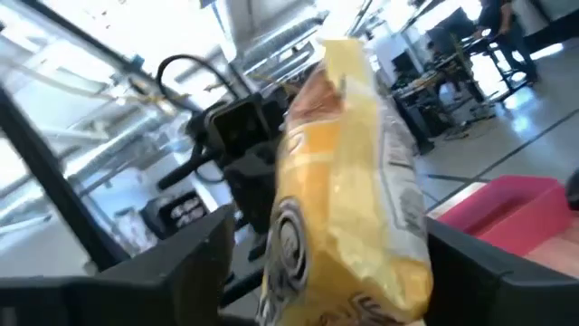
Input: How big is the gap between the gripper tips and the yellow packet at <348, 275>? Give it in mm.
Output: 44 millimeters
